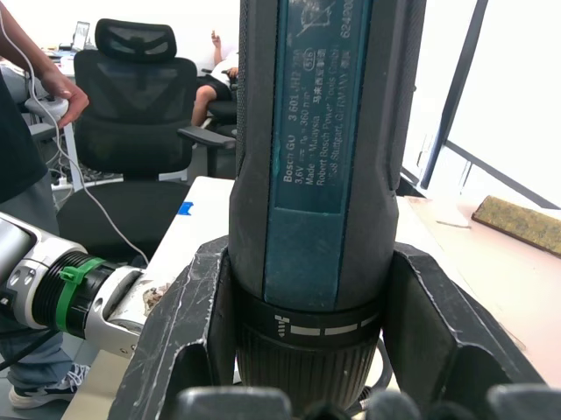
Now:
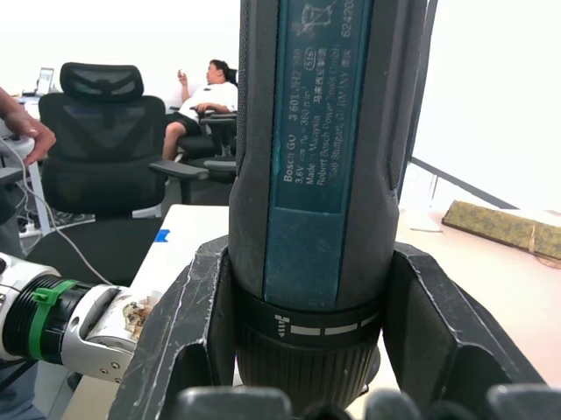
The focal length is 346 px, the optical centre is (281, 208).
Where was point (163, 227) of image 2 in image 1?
[187, 200]
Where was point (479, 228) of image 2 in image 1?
[511, 228]
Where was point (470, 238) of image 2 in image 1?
[500, 237]
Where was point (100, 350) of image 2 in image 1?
[120, 332]
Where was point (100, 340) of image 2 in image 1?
[121, 323]
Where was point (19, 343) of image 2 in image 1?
[47, 316]
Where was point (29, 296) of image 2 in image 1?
[57, 272]
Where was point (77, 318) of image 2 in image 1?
[101, 299]
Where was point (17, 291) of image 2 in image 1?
[46, 267]
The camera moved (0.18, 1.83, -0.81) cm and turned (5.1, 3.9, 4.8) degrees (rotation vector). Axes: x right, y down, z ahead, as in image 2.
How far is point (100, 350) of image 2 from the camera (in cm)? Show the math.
In image 1: (120, 332)
Lens distortion: small
Corrected for the turn = (120, 332) rotated by (-5.1, -3.9, -4.8) degrees = (97, 388)
Parallax in y = 388 - 350 = 38 px
Pixels from centre = 388 - 208 = 180 px
Depth = (focal length * move down - pixels from centre * move ahead) / parallax = (346 * 1.83 - 180 * (-0.81)) / 38 = (633.18 - (-145.8)) / 38 = 778.98 / 38 = 20.5 cm
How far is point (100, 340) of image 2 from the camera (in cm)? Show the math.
In image 1: (121, 323)
Lens distortion: small
Corrected for the turn = (121, 323) rotated by (-5.1, -3.9, -4.8) degrees = (97, 378)
Parallax in y = 378 - 340 = 38 px
Pixels from centre = 378 - 208 = 170 px
Depth = (focal length * move down - pixels from centre * move ahead) / parallax = (346 * 1.83 - 170 * (-0.81)) / 38 = (633.18 - (-137.7)) / 38 = 770.88 / 38 = 20.3 cm
